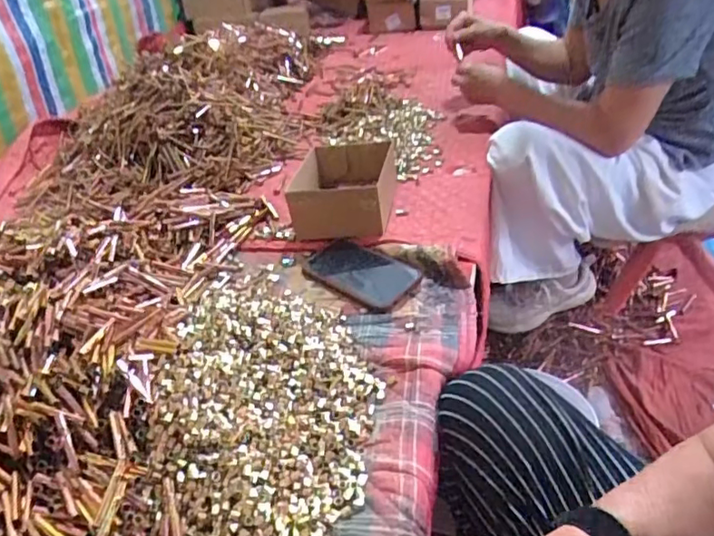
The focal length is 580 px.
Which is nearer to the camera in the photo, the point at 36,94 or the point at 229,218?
the point at 229,218

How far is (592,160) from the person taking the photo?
37.03 inches

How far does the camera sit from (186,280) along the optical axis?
0.75 meters

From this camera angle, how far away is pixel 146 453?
1.731 ft

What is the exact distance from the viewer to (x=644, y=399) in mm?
1055

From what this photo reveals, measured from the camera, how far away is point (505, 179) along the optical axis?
0.97 meters

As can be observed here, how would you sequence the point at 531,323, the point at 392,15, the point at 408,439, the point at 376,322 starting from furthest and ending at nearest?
the point at 392,15
the point at 531,323
the point at 376,322
the point at 408,439

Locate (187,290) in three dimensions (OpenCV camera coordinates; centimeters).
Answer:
(-21.6, 2.9, 73.5)

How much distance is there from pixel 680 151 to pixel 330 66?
2.814 feet

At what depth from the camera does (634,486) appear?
1.188 feet

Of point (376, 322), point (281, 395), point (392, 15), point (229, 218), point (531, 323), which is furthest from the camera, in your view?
point (392, 15)

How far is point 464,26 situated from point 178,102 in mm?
577

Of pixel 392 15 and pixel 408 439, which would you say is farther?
pixel 392 15

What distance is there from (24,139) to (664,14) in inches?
46.03

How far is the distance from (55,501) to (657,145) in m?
1.00

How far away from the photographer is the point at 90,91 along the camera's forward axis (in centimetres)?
133.9

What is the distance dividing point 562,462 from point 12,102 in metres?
1.19

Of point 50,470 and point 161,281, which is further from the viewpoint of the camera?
point 161,281

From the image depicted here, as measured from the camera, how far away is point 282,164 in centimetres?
102.9

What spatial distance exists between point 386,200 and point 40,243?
47.1cm

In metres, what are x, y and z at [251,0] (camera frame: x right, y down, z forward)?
(-0.286, -0.729, 1.582)

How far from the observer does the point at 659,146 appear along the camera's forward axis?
0.99m

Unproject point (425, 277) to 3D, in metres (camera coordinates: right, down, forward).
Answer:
(0.083, 0.011, 0.698)
